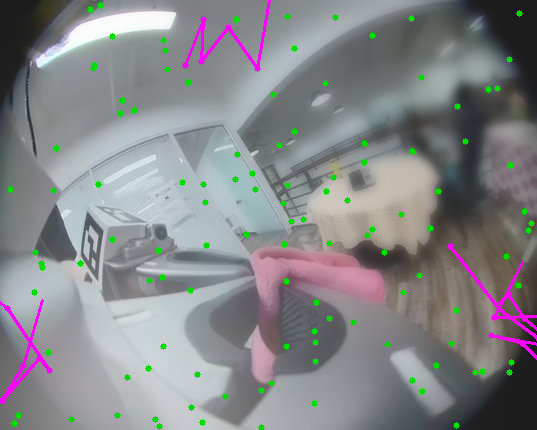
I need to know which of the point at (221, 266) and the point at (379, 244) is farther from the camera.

point at (379, 244)

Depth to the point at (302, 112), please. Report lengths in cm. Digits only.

537

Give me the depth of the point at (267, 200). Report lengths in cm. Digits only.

257

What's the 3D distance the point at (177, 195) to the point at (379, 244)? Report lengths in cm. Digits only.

209

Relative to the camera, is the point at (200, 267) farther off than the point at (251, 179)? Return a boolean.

false

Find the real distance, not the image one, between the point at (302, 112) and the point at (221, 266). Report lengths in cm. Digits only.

760

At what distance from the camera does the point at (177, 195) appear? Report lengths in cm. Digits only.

146

